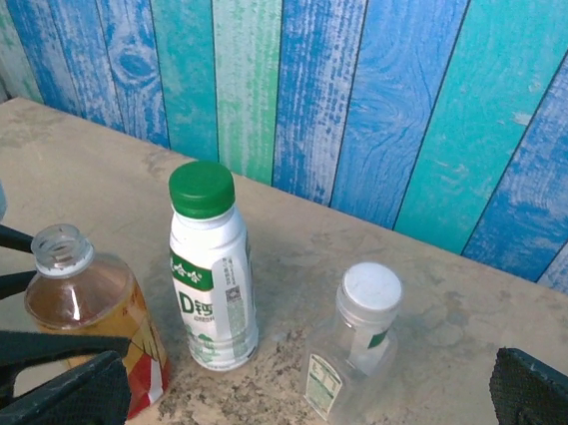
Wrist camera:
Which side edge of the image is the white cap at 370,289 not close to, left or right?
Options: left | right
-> left
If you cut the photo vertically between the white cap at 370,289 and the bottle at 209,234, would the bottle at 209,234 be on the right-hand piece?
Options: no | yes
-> no
